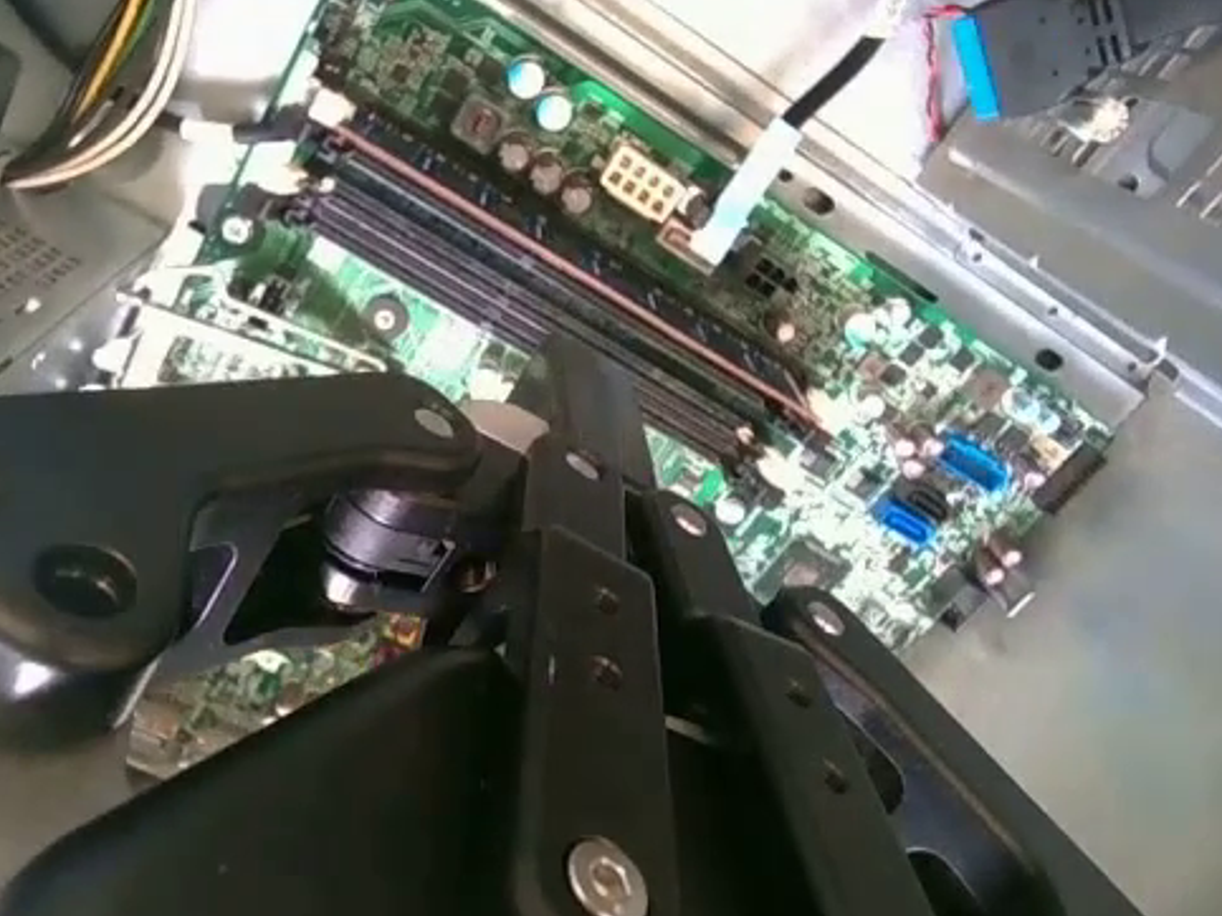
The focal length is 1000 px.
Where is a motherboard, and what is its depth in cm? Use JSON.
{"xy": [471, 201], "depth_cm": 21.9}
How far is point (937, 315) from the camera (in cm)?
26.6
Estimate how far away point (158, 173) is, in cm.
25.4
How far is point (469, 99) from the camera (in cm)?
23.4
